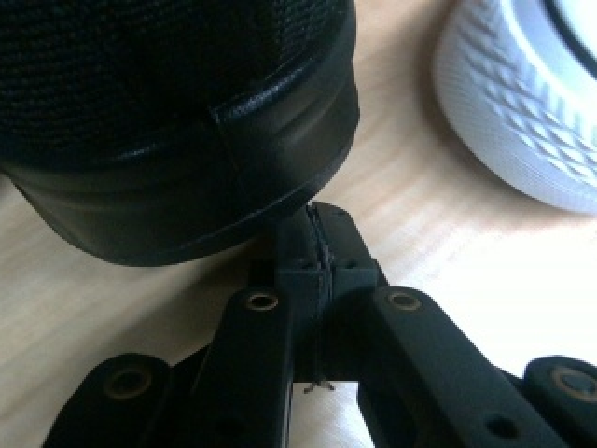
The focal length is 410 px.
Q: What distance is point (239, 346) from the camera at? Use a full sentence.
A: The z-distance from the camera to point (239, 346) is 0.062 metres.
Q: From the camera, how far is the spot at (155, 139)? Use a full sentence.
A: In this image, the depth of the spot at (155, 139) is roughly 0.059 metres.
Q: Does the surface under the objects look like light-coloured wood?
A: Yes, it does.
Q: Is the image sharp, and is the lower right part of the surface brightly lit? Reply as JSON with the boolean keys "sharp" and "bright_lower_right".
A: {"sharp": false, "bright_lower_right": true}
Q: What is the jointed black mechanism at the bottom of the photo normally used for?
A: It is a gripper, used for grasping and holding objects.
